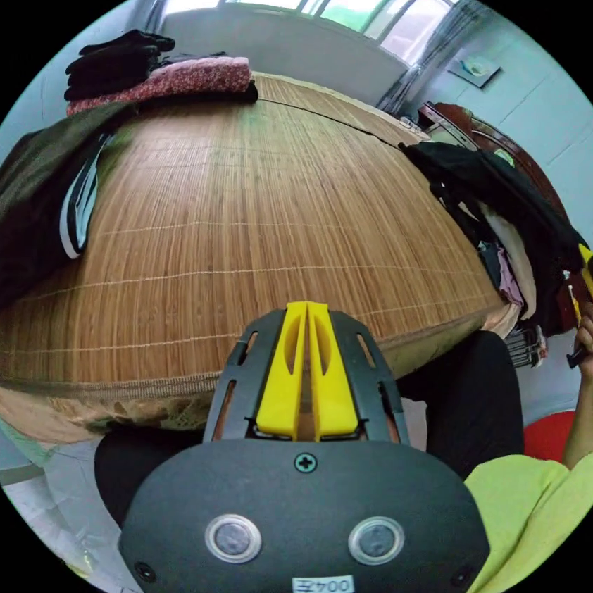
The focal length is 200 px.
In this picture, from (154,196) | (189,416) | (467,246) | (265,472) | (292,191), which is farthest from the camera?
(467,246)

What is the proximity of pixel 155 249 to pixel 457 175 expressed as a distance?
100.8 centimetres

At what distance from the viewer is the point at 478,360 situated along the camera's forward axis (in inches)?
12.72

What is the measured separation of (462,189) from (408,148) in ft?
0.965

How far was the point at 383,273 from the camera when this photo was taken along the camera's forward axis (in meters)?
0.274

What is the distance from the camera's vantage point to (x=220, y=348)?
0.555ft

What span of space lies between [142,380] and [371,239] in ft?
1.134

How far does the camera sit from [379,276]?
0.268m

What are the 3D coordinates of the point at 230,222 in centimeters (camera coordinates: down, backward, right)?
(-9.1, -23.1, -8.1)

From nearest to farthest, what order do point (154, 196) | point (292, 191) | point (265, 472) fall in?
1. point (265, 472)
2. point (154, 196)
3. point (292, 191)

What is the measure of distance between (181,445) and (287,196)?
0.347 meters

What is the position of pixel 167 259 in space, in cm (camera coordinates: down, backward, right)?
(-4.1, -18.7, -13.9)

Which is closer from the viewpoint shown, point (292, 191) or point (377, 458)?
point (377, 458)

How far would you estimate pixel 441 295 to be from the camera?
0.309 meters

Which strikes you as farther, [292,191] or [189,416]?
[292,191]

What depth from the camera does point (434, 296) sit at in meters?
0.298

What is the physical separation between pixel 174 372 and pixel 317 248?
0.212 metres

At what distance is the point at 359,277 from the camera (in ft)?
0.837

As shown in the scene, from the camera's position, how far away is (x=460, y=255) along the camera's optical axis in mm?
419

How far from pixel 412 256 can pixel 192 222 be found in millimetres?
351

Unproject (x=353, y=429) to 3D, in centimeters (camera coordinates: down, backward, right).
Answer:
(4.6, -5.8, 2.0)

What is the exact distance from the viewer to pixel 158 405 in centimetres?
13.7
